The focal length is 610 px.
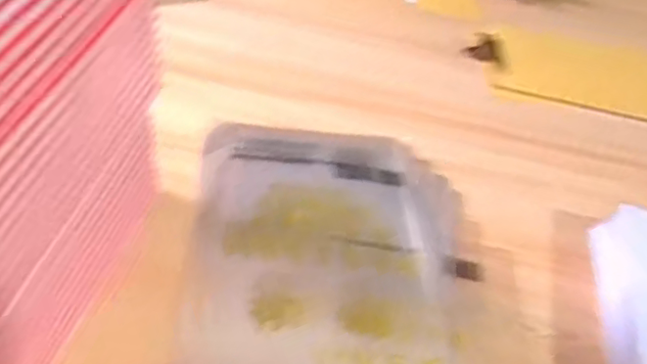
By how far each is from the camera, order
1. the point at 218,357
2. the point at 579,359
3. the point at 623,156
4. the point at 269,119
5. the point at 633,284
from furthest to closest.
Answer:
the point at 623,156
the point at 269,119
the point at 633,284
the point at 579,359
the point at 218,357

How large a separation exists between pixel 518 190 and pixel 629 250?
14.1cm

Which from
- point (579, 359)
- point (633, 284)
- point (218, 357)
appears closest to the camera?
point (218, 357)

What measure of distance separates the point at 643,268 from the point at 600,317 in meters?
0.070

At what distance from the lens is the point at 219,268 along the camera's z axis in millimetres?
536

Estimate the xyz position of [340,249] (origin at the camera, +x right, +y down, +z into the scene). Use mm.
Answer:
(16, 64, 583)

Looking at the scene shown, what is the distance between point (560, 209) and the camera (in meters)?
0.697

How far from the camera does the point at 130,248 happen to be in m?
0.525

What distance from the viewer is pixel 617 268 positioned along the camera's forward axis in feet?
2.016

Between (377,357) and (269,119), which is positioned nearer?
(377,357)

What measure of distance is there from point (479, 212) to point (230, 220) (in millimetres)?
270

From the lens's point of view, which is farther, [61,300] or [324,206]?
[324,206]

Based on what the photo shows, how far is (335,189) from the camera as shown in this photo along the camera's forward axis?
644 mm

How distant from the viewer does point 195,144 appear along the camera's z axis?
2.182 ft

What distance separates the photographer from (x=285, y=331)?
1.650ft

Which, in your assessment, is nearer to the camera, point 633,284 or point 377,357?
point 377,357

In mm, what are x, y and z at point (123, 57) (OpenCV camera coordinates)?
(-158, -98, 483)

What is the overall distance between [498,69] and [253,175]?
426mm

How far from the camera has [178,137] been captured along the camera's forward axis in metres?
0.667

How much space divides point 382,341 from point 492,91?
48.0 cm

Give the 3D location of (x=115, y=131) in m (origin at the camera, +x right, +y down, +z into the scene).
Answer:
(-0.171, -0.041, 0.499)

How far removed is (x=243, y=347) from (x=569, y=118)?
0.612 metres

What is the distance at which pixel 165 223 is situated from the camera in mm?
557
